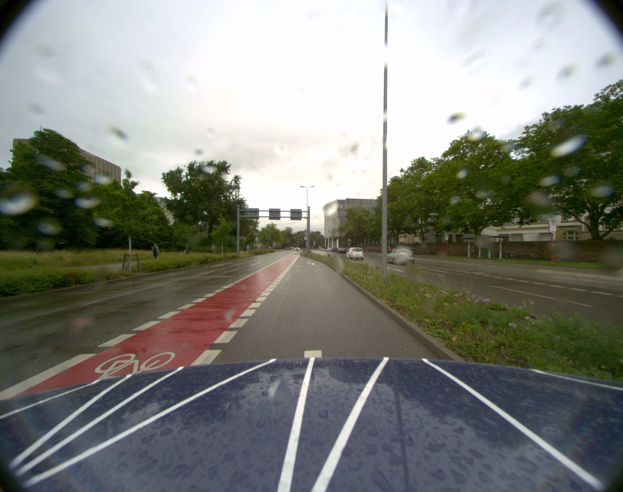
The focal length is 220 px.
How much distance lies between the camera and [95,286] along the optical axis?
9757mm

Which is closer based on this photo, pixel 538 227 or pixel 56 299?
pixel 56 299

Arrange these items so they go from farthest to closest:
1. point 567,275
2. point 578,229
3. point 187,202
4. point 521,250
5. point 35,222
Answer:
point 578,229 → point 187,202 → point 521,250 → point 35,222 → point 567,275

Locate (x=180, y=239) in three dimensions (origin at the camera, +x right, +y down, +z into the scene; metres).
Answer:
(-19.66, -1.37, 32.42)

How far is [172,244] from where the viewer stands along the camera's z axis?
3209 cm

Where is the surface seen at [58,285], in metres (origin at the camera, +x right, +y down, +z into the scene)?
(-10.01, 1.47, 8.62)

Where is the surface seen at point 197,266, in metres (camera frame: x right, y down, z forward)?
(-9.99, 1.54, 19.02)

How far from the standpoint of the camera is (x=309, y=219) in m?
33.9

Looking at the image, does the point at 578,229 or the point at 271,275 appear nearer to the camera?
the point at 271,275

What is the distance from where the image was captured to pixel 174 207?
38.1 metres

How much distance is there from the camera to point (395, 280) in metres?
9.17

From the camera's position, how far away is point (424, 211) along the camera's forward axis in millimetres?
36075

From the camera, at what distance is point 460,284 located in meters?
9.38

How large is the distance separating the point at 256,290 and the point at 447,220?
92.1 feet

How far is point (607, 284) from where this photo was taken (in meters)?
9.97

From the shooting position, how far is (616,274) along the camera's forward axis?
11906mm

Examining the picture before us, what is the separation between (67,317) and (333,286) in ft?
25.7

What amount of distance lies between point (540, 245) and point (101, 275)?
3992 centimetres

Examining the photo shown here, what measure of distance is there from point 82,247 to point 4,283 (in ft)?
87.6

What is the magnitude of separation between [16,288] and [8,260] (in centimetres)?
907

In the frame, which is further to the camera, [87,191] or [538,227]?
[538,227]

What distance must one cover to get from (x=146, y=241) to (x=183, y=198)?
9.14 metres

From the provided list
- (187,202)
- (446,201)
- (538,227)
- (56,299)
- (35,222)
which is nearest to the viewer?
(56,299)
